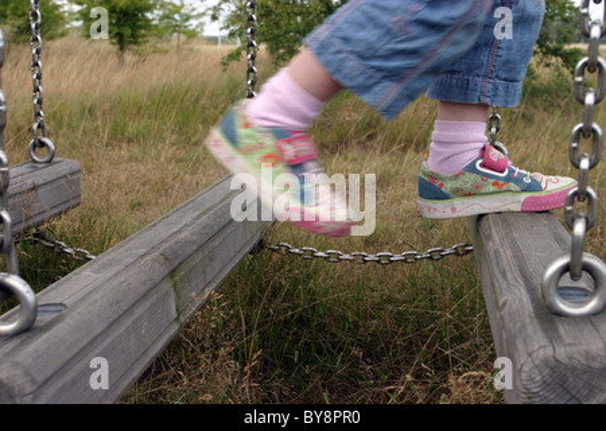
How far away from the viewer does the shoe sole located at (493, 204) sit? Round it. 1.23 m
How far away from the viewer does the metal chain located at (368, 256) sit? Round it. 1.42 m
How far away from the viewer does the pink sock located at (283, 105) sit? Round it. 1.03 m
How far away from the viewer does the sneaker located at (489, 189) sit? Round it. 1.22 m
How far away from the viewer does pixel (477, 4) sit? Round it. 0.99 m
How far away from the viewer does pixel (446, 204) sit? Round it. 1.24 m
